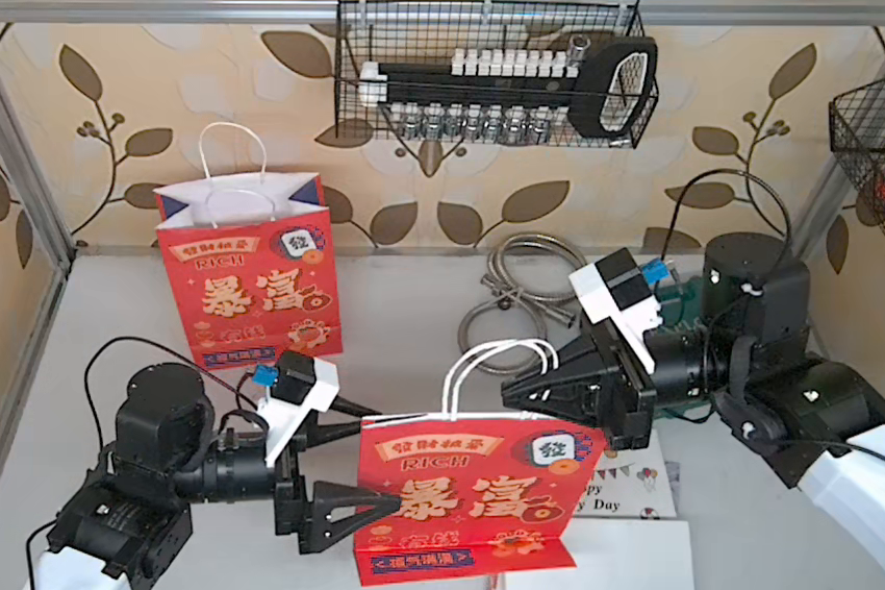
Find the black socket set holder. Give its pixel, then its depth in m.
(608, 88), 0.852 m
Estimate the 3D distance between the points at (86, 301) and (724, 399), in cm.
98.3
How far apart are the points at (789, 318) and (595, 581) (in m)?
0.441
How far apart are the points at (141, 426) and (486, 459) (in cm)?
28.7
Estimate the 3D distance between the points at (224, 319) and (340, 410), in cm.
37.7
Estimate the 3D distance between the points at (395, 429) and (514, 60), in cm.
44.8
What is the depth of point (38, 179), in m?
1.144
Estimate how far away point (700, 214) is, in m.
1.196
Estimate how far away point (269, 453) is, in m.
0.608
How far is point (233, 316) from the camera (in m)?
1.015
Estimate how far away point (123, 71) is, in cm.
102.3
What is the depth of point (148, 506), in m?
0.570
